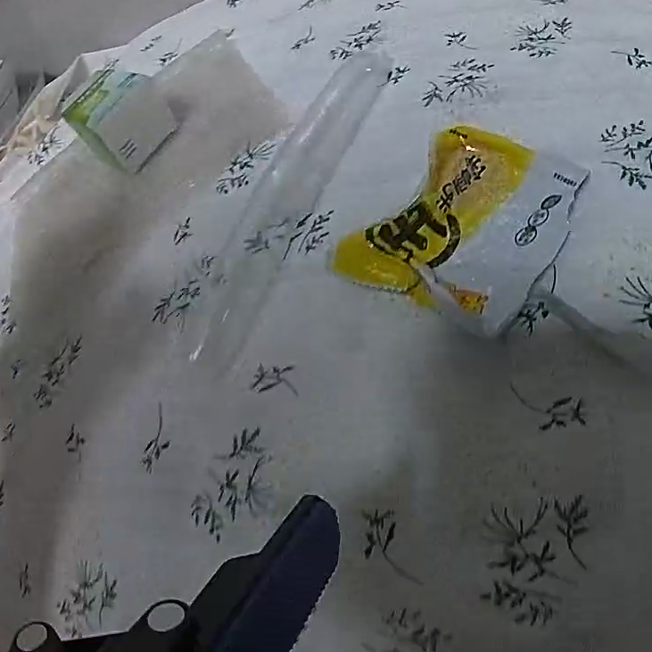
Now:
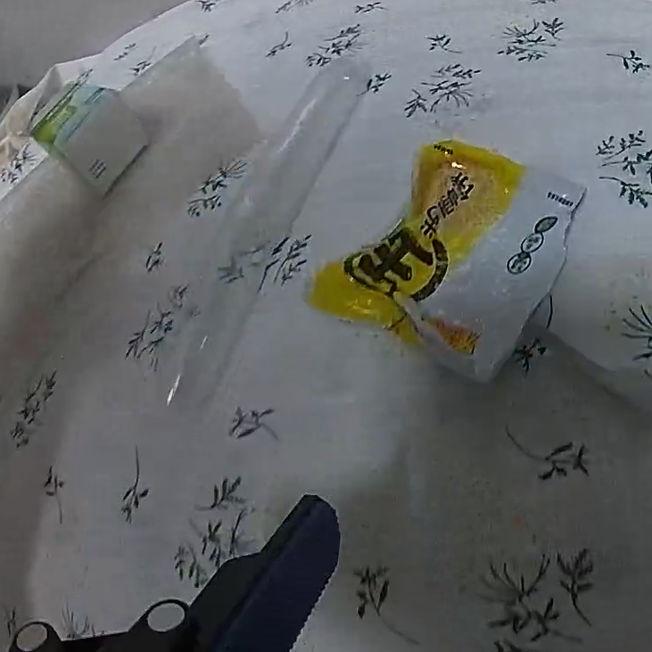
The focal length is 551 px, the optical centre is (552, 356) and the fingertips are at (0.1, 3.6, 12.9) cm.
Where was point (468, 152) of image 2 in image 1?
[481, 137]
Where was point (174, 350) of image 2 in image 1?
[200, 314]
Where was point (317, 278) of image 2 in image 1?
[339, 247]
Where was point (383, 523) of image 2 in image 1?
[392, 469]
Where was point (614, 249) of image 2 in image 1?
[614, 225]
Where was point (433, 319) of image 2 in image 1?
[446, 283]
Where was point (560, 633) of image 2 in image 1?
[556, 575]
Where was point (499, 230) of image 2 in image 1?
[509, 206]
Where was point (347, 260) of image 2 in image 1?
[368, 229]
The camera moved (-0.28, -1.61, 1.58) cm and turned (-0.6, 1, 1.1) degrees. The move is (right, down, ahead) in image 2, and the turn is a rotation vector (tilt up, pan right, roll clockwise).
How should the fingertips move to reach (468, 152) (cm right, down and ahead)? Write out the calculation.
Same point in image 1: (481, 137)
Lens distortion: too large to triangulate
Depth ≈ 21.5 cm
Right of the camera ≈ -3.5 cm
Down from the camera ≈ -8.4 cm
Offset = (right, down, depth) − fingertips = (-3.5, -8.4, 21.5) − (0.1, 3.6, 12.9) = (-3.6, -12.0, 8.6) cm
Between the fingers? no
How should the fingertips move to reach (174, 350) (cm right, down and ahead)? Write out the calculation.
Same point in image 1: (200, 314)
Lens distortion: too large to triangulate
Depth ≈ 19.7 cm
Right of the camera ≈ -16.4 cm
Down from the camera ≈ -0.2 cm
Offset = (right, down, depth) − fingertips = (-16.4, -0.2, 19.7) − (0.1, 3.6, 12.9) = (-16.5, -3.8, 6.8) cm
Between the fingers? no
